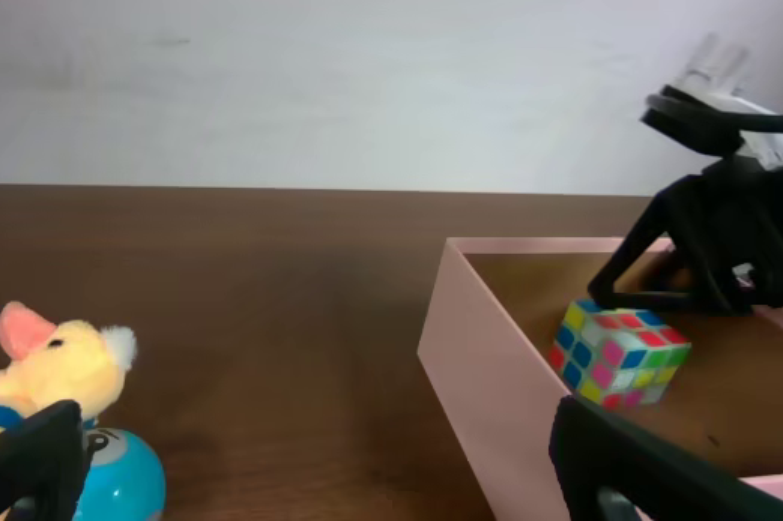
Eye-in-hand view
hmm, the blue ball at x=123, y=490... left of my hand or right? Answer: Left.
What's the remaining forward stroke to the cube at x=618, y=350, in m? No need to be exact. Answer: ~0.19m.
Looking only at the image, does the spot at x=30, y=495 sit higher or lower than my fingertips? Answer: Lower.
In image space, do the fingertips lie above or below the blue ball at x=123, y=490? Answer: Above.
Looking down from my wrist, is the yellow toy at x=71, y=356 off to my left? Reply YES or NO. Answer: YES.
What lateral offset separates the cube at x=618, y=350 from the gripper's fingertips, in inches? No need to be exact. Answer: Right 8in.
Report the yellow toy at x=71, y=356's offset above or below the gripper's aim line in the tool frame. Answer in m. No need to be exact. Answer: Down 0.08m.
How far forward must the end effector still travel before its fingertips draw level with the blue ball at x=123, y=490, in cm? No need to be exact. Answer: ~7cm.
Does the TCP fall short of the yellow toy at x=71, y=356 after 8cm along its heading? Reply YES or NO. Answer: YES.
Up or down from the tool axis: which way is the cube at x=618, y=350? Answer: Down.
